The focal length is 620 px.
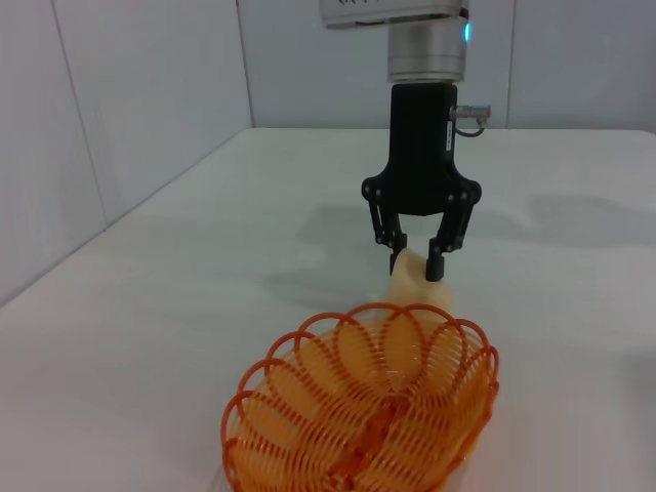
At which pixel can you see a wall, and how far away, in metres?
(123, 92), 0.662 metres

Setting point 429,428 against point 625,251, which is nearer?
point 429,428

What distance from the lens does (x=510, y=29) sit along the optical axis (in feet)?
2.737

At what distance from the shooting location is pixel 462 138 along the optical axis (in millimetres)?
885

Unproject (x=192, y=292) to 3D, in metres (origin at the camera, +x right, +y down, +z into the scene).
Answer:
(-0.110, 0.037, 0.535)

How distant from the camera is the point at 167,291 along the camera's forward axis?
0.539 meters

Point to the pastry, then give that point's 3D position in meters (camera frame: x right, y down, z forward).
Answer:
[420,293], at (0.075, 0.034, 0.468)

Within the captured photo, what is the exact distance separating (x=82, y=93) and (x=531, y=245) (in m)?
0.446

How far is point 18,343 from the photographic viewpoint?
0.481 metres

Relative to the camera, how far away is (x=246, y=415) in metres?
0.346

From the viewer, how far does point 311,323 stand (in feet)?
1.451

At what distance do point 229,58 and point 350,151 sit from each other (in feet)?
0.711

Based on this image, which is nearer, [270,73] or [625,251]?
[625,251]

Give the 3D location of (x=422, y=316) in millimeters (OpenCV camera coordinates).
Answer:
(67, 45, 413)

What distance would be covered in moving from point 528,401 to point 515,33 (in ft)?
1.961

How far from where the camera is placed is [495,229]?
61.6 centimetres

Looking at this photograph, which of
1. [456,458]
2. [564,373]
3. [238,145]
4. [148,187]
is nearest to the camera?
[456,458]

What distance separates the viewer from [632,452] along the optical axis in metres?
0.352

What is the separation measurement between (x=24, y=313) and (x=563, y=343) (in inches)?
16.66
